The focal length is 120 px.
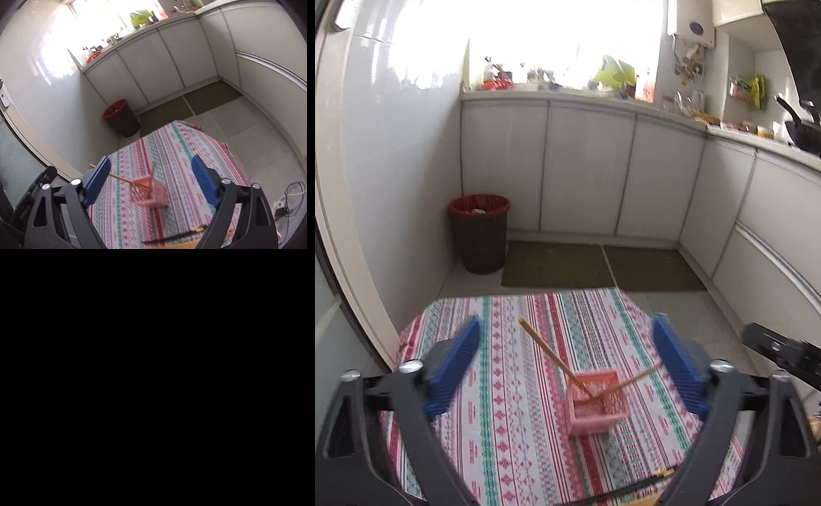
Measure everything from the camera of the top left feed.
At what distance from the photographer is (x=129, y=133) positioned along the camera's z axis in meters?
1.086

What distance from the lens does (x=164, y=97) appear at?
116.6 cm

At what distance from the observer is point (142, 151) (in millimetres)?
498

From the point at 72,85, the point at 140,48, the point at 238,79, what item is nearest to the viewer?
the point at 238,79

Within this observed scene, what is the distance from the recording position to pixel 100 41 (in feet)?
3.869

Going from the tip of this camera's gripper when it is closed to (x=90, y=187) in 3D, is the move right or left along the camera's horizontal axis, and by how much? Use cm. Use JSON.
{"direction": "left", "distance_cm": 4.5}

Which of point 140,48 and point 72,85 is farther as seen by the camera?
point 140,48

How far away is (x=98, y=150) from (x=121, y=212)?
1.953 ft

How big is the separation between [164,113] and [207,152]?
2.549 feet

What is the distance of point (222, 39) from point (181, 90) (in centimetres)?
66.2

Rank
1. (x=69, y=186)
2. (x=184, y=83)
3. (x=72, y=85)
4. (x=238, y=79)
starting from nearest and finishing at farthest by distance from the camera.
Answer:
(x=69, y=186) < (x=238, y=79) < (x=72, y=85) < (x=184, y=83)

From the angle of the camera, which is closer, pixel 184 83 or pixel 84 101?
pixel 84 101

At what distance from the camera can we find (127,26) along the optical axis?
1107 mm

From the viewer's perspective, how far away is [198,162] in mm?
95

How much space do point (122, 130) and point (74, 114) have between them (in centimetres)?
46.1

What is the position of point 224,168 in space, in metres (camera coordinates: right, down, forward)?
(0.219, 0.128, 0.290)

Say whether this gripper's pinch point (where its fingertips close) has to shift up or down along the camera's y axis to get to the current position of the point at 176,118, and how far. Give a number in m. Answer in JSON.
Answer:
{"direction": "up", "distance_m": 0.101}

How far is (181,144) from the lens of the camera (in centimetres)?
44.0

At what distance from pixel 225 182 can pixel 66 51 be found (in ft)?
4.320

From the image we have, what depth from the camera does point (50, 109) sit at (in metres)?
0.518

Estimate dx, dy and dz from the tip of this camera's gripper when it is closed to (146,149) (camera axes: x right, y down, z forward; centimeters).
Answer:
(-2.1, 6.0, 37.0)

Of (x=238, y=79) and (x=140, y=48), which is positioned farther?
(x=140, y=48)

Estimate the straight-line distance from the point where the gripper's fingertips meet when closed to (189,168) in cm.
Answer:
27.5

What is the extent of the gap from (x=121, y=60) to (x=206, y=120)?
856 millimetres

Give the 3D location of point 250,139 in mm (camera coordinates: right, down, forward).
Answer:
(584, 77, 511)

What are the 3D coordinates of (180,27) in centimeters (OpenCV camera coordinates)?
(24.8, -83.9, 72.0)

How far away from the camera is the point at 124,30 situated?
1.140 m
